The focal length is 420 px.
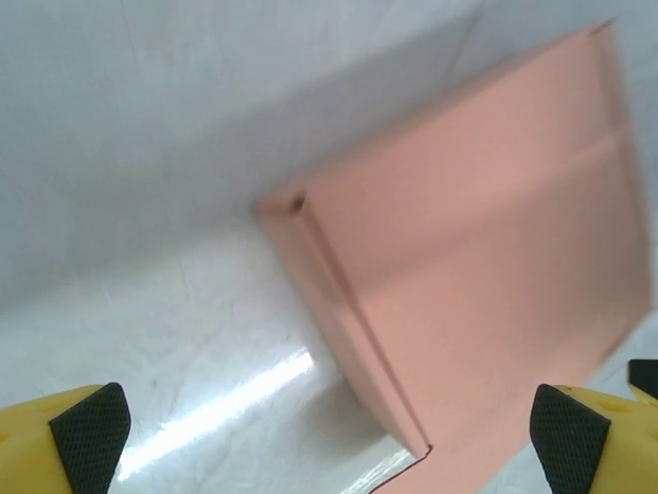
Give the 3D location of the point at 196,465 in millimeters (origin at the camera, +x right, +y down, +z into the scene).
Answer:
(-49, 81, 152)

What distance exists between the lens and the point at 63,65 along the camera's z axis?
0.122 meters

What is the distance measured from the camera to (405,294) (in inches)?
5.26

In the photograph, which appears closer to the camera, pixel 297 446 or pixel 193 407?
pixel 193 407

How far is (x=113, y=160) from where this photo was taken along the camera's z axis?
13.0 centimetres

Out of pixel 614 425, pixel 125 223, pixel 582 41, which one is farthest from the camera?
pixel 582 41

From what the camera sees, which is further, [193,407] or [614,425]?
[193,407]

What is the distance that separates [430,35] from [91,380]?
0.185 m

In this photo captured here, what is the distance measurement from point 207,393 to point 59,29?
0.126 metres

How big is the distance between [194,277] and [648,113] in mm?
276

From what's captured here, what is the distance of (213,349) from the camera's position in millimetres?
150

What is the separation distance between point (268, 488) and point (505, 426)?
0.320 ft

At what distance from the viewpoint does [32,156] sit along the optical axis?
0.121m

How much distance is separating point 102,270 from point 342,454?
0.124 metres

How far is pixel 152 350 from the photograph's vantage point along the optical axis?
0.463 ft

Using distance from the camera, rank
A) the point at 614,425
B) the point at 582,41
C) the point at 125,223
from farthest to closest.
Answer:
1. the point at 582,41
2. the point at 125,223
3. the point at 614,425

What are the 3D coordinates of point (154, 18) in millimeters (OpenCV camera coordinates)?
(-56, -73, 131)

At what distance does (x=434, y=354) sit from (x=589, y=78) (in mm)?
119

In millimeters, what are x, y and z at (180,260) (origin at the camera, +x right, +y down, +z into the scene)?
(-51, 5, 142)

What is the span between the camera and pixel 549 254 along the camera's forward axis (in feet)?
0.528

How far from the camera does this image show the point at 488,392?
15.5 centimetres

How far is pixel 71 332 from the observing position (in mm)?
130

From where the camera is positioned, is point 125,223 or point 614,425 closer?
point 614,425
